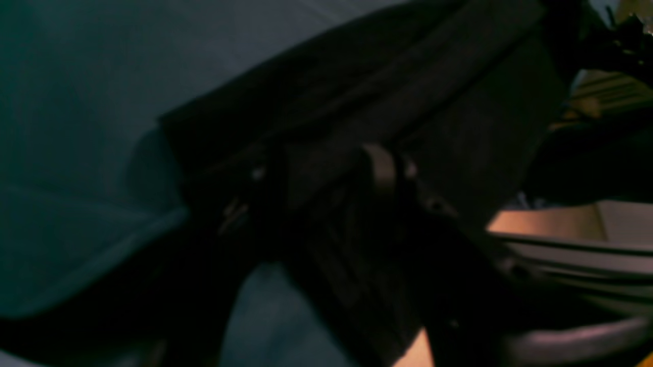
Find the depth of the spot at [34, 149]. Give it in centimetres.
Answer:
about 13.3 centimetres
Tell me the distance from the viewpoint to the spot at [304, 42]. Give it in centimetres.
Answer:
about 20.4 centimetres
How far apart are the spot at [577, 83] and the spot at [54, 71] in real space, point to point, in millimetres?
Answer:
about 601 millimetres
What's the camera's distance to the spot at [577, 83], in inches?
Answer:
about 16.6 inches
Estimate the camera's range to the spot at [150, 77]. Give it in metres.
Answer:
about 0.158 metres
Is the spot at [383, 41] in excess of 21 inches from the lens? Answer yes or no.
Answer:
no
